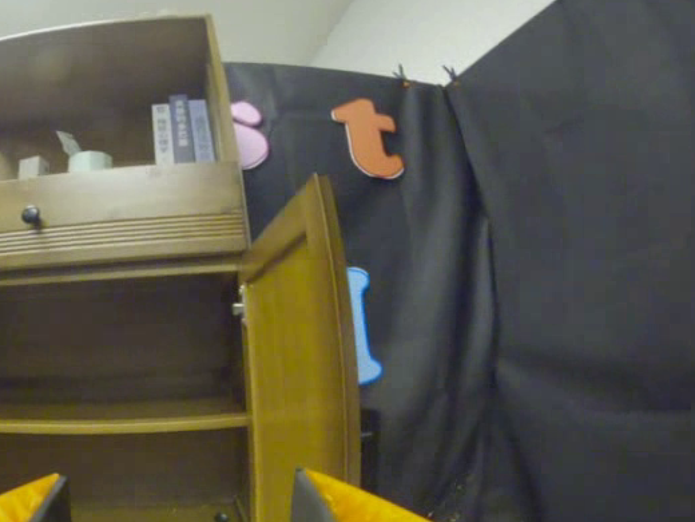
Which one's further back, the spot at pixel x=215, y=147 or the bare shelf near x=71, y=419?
the spot at pixel x=215, y=147
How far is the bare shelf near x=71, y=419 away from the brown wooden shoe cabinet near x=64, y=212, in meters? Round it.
0.33 meters
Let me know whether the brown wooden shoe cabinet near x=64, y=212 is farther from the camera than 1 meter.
no
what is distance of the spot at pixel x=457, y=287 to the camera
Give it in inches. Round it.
44 inches
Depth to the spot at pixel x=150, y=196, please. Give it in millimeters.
520 millimeters
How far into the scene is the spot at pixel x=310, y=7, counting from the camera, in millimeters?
2134 millimeters
